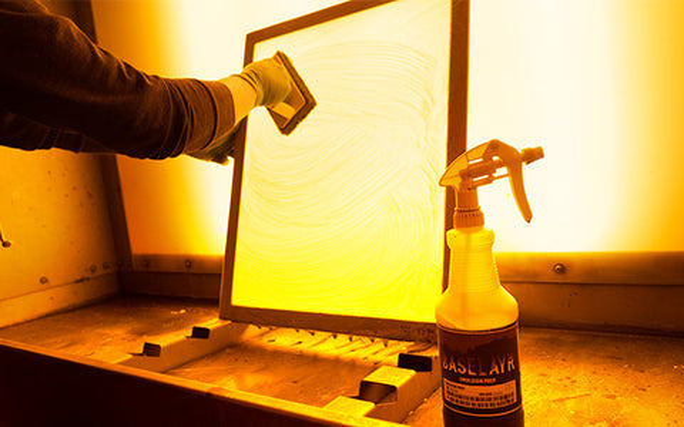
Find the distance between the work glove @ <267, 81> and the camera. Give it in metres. 1.021 metres
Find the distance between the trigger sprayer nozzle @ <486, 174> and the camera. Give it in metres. 0.687 metres
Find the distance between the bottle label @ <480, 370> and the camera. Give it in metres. 0.638 metres
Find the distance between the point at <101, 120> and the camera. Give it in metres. 0.707 metres
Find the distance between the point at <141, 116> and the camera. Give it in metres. 0.728 metres
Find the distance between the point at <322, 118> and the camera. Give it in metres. 1.106 metres
